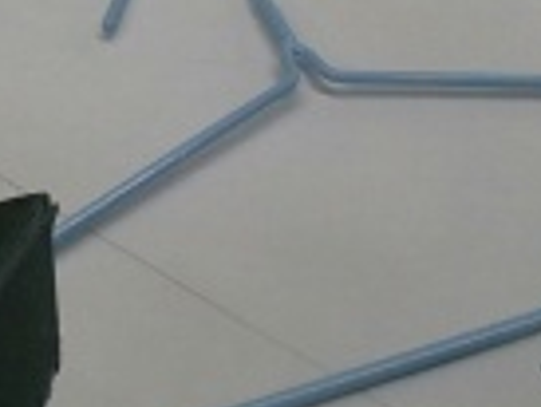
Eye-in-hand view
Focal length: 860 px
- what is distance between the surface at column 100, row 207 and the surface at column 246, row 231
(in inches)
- Best guess: 1.6 in.
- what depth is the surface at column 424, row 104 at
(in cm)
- Somewhere near 26.5 cm.
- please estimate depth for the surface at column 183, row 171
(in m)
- About 0.249 m.
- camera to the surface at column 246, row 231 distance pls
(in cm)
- 23.2 cm from the camera.
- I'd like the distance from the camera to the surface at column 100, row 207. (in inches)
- It's 9.3 in away.
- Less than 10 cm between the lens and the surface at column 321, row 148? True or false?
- False.
